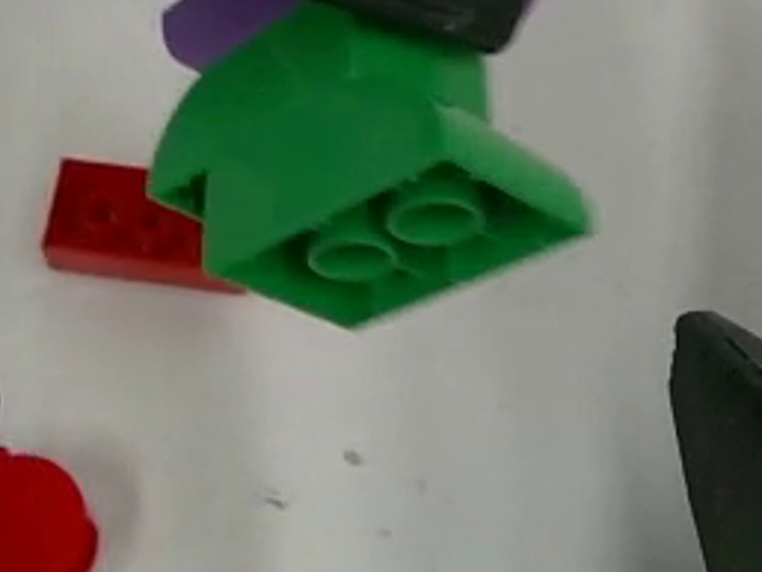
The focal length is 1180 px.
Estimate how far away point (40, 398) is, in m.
0.36
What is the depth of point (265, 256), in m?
0.18
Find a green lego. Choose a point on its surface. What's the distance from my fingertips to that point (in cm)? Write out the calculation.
Where the fingertips would meet: at (332, 346), depth ≈ 14.9 cm
Green lego: at (369, 188), depth ≈ 16.0 cm
Forward = object depth − fingertip depth = 16.0 − 14.9 = 1.1 cm
Right of the fingertips ≈ 0.5 cm
Down from the fingertips ≈ -2.0 cm
Distance = √(forward² + right² + down²) = √(1.1² + 0.5² + (-2.0)²) = 2.3 cm
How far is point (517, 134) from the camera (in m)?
0.42
